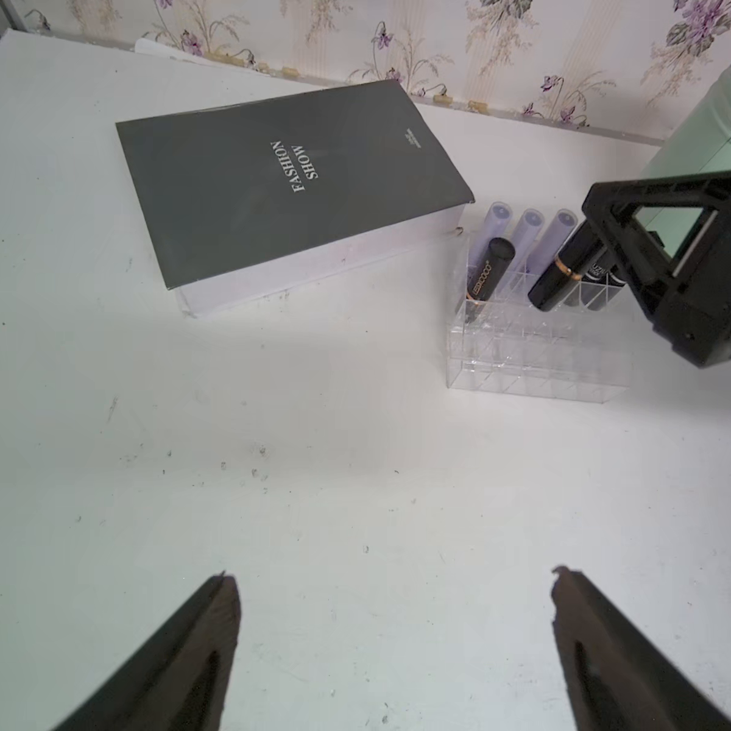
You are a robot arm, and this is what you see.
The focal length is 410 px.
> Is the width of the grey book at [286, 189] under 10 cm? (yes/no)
No
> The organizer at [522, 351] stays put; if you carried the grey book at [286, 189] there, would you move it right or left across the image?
Right
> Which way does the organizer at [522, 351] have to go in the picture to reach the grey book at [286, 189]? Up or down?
Up
